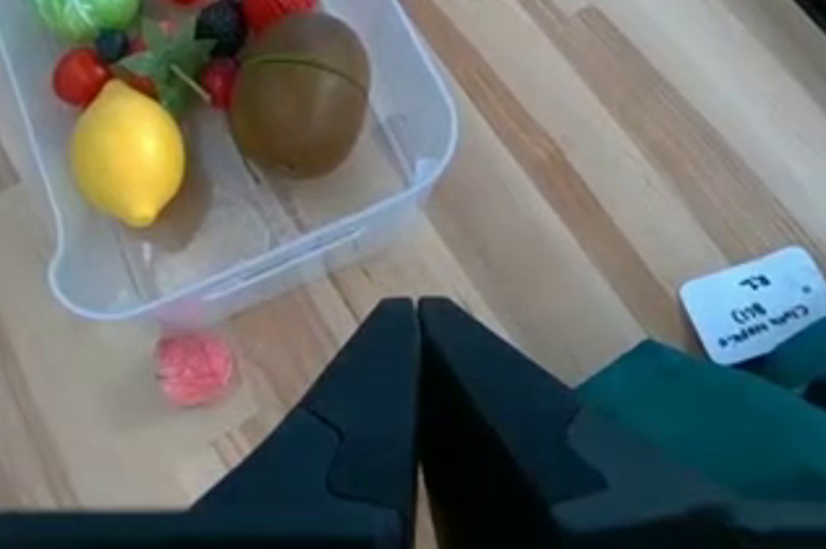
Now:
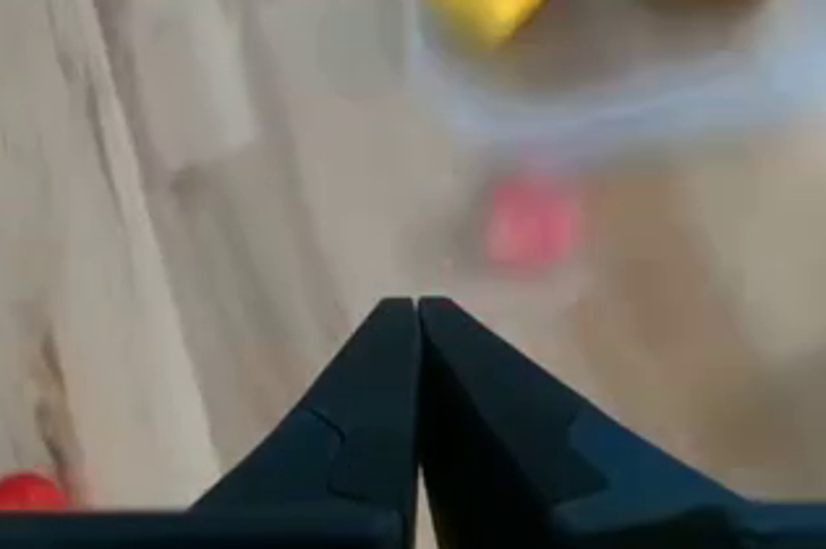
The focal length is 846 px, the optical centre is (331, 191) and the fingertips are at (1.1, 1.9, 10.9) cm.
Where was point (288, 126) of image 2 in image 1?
out of view
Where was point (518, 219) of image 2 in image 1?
[189, 363]
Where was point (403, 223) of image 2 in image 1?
[102, 380]
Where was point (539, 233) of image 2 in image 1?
[208, 371]
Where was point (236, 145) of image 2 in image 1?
out of view
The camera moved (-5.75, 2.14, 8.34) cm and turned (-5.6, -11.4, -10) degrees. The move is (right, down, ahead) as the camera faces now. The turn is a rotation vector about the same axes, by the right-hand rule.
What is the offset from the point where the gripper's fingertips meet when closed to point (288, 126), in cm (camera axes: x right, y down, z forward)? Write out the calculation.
In image 1: out of view, so can't triangulate
Depth by eye ≈ 30.6 cm
Right of the camera = (x − centre x) × depth ÷ focal length = (288 − 331) × 30.6 ÷ 846 = -1.6 cm
Down from the camera = (y − centre y) × depth ÷ focal length = (126 − 191) × 30.6 ÷ 846 = -2.4 cm
Offset = (right, down, depth) − fingertips = (-1.6, -2.4, 30.6) − (1.1, 1.9, 10.9) = (-2.7, -4.3, 19.7) cm
Between the fingers? no
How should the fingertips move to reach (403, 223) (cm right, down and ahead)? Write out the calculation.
In image 1: (102, 380)
Lens distortion: small
Without the rotation = (102, 380) rotated by (5.6, 11.4, 10) degrees = (256, 264)
Parallax in x = 256 − 403 = -147 px
Pixels from centre = 256 − 331 = -75 px
Depth = (focal length × move right − pixels from centre × move ahead) ÷ parallax = (846 × (-5.75) − (-75) × 8.34) ÷ (-147) = (-4864.5 − (-625.5)) ÷ (-147) = -4239 ÷ (-147) = 28.8 cm
Right of the camera = (x − centre x) × depth ÷ focal length = (403 − 331) × 28.8 ÷ 846 = 2.5 cm
Down from the camera = (y − centre y) × depth ÷ focal length = (223 − 191) × 28.8 ÷ 846 = 1.1 cm
Offset = (right, down, depth) − fingertips = (2.5, 1.1, 28.8) − (1.1, 1.9, 10.9) = (1.4, -0.8, 17.9) cm
Between the fingers? no
